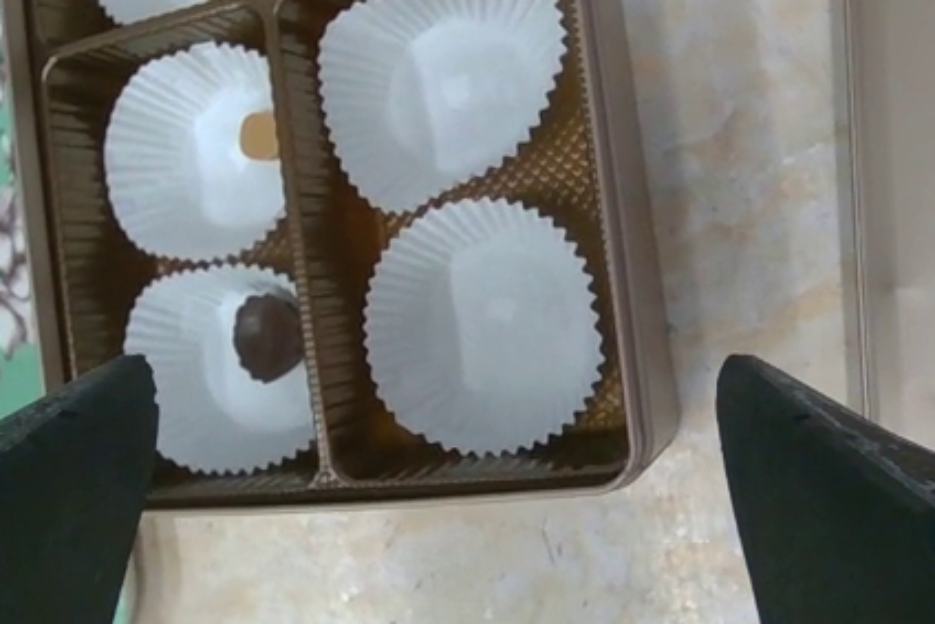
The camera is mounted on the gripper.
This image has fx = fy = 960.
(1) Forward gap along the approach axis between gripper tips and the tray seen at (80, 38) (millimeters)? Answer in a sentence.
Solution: The gripper's remaining advance to be level with the tray seen at (80, 38) is 197 mm.
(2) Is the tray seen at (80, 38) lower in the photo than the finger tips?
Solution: No.
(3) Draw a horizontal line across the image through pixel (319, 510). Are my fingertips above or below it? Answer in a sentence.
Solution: In the image, the fingertips are above pixel (319, 510).
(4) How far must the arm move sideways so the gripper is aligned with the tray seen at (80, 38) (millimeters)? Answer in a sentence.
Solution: The lateral shift required before the jaws line up with the tray seen at (80, 38) is 133 mm to the left.
